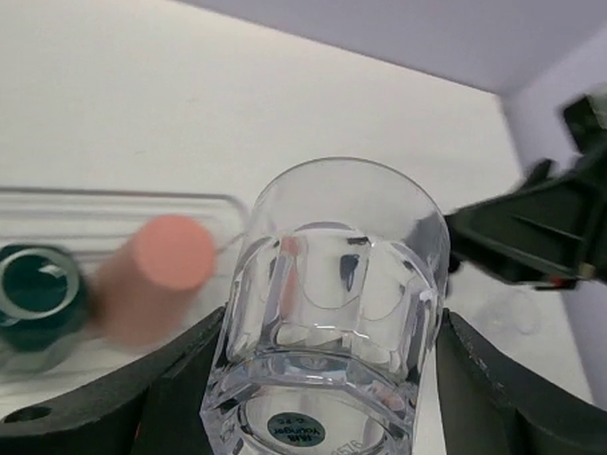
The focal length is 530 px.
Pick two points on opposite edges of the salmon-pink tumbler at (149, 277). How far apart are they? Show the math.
True size ≈ 7.1 cm
Edges: (120, 248), (185, 313)
Size in the image = √((185 - 120)² + (313 - 248)²) = 92 px
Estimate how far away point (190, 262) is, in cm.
38.5
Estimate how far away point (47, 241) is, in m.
0.47
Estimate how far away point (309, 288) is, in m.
0.12
